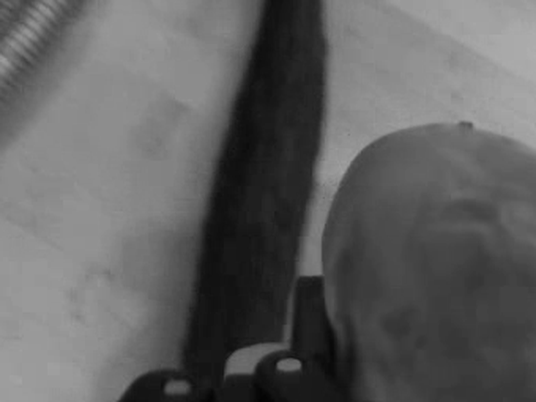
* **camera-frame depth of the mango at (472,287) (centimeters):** 14.9
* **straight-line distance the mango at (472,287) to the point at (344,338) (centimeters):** 2.3
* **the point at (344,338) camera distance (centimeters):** 15.8
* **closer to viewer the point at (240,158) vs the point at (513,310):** point at (513,310)
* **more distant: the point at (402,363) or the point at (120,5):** point at (120,5)
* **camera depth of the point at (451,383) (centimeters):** 14.8
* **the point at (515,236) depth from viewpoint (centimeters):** 14.8
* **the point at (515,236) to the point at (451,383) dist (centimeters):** 2.5
